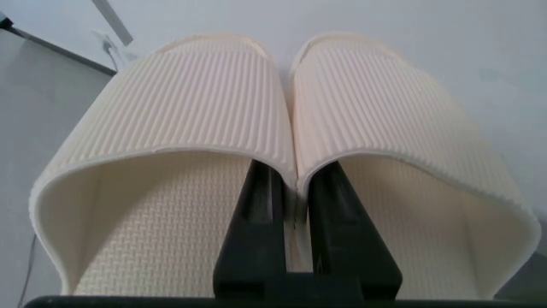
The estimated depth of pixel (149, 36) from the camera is 0.73 m.
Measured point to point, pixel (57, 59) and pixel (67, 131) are 0.39 m apart.
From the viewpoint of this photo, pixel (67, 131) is 1.25 m away.
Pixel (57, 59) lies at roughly 1.35 m from the camera.
